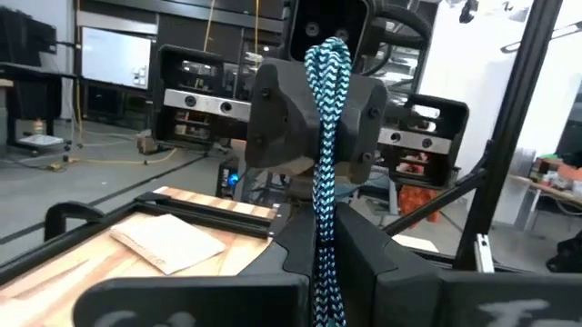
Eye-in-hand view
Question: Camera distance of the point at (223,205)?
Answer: 0.78 meters.

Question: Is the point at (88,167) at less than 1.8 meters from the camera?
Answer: Nope.

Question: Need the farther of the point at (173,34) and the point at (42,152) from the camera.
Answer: The point at (173,34).

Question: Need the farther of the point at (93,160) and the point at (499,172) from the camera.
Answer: The point at (93,160).

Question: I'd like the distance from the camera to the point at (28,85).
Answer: 3.44 meters.

